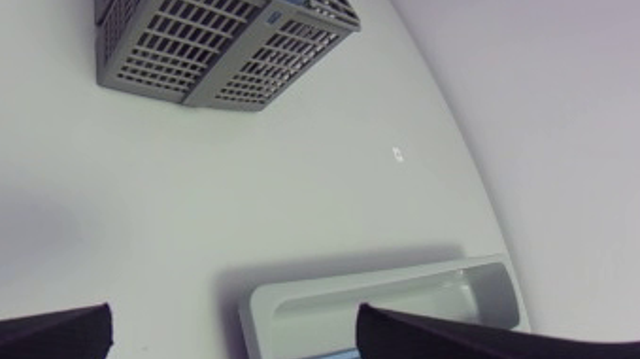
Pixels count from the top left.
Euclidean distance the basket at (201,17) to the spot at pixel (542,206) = 60.3 centimeters
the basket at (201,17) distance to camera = 23.5 centimeters
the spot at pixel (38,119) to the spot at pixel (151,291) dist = 12.6 centimeters
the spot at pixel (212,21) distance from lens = 24.0 centimeters
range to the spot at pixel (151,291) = 22.4 centimeters
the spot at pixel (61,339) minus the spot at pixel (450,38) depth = -68.7 centimeters
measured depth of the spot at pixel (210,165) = 29.9 centimeters
